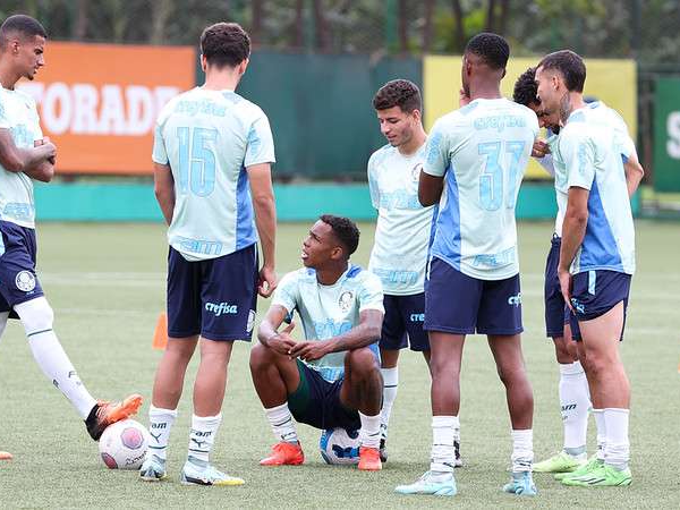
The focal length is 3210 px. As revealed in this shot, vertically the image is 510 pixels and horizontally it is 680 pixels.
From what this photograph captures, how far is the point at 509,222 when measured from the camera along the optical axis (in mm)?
14405

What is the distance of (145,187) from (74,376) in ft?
133

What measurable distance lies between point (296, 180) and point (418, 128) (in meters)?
41.1

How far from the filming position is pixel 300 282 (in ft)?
52.8

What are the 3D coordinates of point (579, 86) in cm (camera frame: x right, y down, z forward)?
(111, -78, 1493)

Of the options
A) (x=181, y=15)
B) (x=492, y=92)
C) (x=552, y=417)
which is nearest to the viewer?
(x=492, y=92)

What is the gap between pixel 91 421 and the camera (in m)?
15.6

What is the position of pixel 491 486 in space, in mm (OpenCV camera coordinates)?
(698, 1069, 14818)

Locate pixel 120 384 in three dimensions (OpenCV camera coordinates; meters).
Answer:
(-1.44, 0.85, 21.10)

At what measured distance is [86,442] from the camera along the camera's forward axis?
16.9 meters

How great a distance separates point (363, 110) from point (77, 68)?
607 cm

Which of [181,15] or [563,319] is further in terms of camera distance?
[181,15]

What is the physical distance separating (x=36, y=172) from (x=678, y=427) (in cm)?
455

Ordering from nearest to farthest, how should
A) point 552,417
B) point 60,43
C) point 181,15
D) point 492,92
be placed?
1. point 492,92
2. point 552,417
3. point 60,43
4. point 181,15

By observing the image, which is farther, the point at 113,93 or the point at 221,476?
the point at 113,93

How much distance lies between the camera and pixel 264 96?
56054 millimetres

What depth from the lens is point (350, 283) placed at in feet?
52.4

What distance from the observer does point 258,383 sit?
1590cm

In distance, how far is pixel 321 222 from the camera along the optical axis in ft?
52.1

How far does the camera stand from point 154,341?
2510cm

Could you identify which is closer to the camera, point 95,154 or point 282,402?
point 282,402

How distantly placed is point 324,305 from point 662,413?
4.24 metres

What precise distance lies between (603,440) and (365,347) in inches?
49.2
